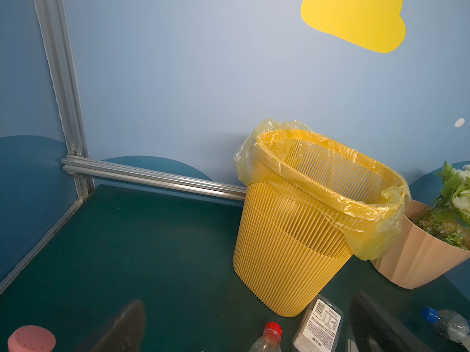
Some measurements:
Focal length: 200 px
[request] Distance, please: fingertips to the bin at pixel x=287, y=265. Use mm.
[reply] I estimate 288 mm.
